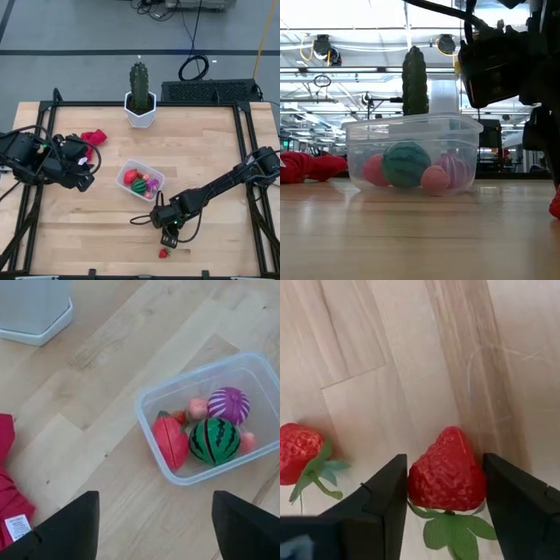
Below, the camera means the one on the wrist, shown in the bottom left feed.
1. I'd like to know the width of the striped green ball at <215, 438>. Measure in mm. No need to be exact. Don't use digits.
Fifty-nine millimetres
